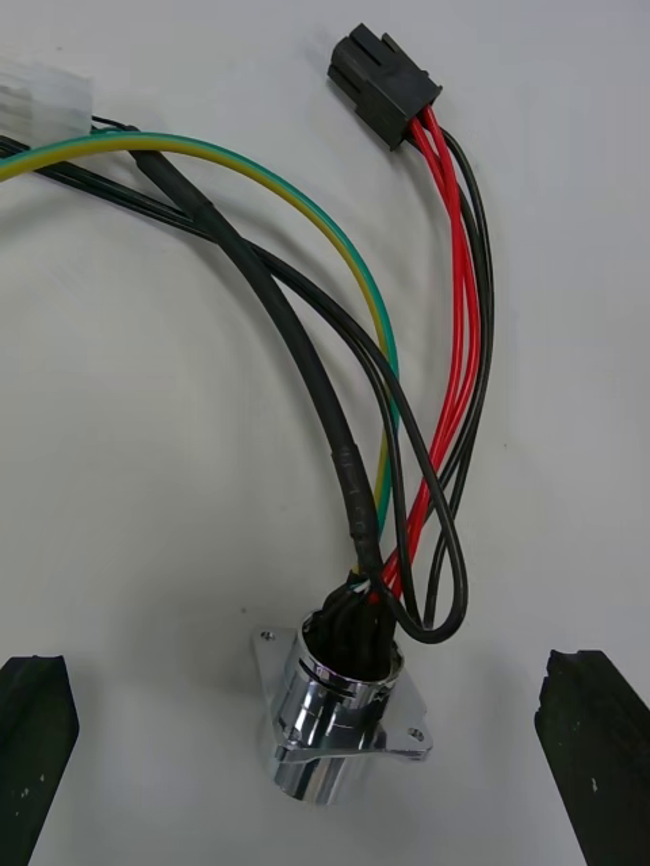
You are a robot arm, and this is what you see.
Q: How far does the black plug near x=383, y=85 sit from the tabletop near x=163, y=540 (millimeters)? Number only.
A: 119
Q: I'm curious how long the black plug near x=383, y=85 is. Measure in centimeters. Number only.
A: 2.5
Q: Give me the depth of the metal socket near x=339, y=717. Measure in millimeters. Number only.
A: 99
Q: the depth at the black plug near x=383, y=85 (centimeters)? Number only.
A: 12.6
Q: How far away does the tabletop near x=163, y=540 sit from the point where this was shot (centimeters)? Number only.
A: 11.8
